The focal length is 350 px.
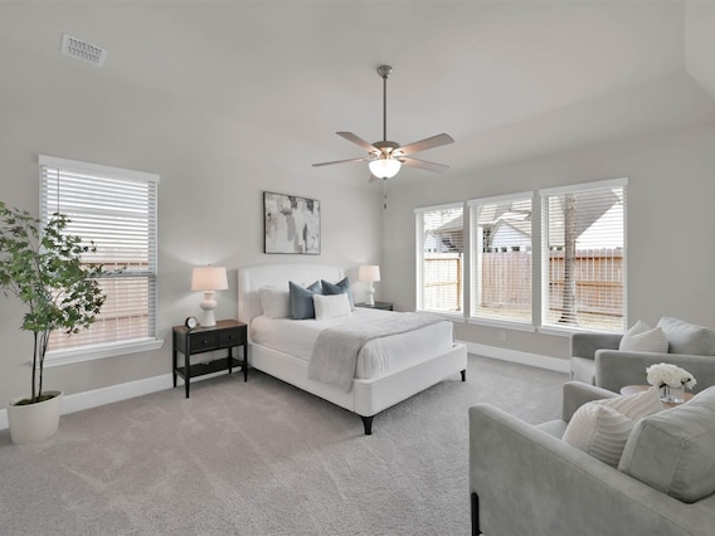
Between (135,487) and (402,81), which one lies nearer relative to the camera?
(135,487)

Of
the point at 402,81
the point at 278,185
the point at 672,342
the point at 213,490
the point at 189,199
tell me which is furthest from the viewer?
the point at 278,185

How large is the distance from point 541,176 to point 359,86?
104 inches

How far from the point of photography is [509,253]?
16.2 ft

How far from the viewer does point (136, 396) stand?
3680mm

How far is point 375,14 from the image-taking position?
2.58 meters

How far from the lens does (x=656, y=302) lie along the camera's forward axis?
3.70m

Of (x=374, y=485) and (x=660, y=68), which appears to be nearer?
(x=374, y=485)

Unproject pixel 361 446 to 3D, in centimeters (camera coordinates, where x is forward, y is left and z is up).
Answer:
(266, -4, -134)

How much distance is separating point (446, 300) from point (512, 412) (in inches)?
104

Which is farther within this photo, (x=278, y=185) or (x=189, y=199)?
(x=278, y=185)

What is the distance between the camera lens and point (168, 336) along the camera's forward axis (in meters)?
3.94

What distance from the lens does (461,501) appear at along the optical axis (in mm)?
2025

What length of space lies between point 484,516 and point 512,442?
46 cm

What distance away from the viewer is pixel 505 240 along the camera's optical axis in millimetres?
4941

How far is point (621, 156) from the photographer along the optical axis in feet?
12.8

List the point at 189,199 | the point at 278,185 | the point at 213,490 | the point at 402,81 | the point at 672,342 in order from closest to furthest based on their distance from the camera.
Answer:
the point at 213,490 < the point at 672,342 < the point at 402,81 < the point at 189,199 < the point at 278,185

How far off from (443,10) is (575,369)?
3.13 m

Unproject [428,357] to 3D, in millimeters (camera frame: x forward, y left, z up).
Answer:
(3574, -726, -913)

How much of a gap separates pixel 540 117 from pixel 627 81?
852mm

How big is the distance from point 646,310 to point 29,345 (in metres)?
6.02

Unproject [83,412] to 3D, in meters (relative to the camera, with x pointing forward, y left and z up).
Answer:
(3.34, 2.51, -1.32)

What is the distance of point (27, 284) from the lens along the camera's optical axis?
265 cm
